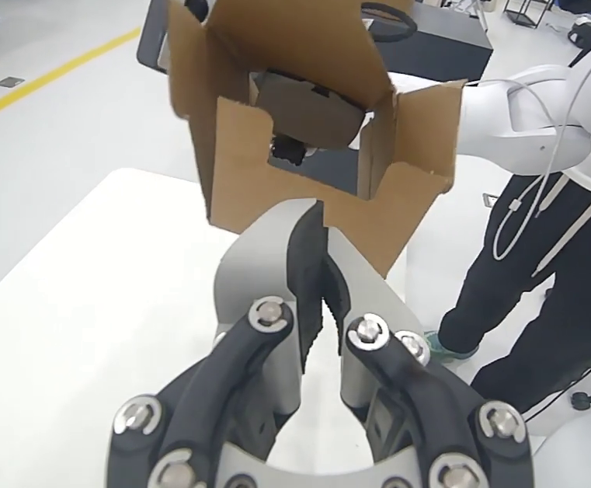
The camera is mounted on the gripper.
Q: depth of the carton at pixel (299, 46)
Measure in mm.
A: about 147 millimetres
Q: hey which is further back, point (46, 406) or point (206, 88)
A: point (46, 406)
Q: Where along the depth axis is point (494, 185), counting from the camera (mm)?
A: about 2122 millimetres
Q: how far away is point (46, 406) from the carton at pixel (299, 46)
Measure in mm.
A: about 504 millimetres
